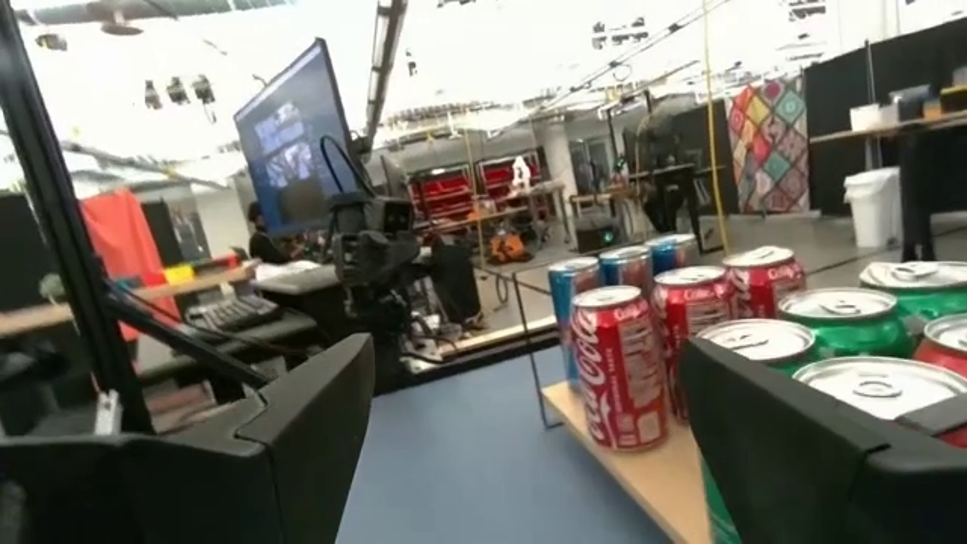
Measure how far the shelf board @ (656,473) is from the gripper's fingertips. 30 cm
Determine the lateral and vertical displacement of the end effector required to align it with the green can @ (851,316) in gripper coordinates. right by 17 cm and down by 5 cm
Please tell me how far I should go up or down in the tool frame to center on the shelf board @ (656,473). down by 20 cm
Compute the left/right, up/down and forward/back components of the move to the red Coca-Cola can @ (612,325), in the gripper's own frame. right by 8 cm, down by 11 cm and forward by 24 cm
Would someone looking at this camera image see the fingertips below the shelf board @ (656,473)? no
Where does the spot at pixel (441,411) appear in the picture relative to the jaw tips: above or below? below
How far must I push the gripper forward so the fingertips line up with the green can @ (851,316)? 13 cm
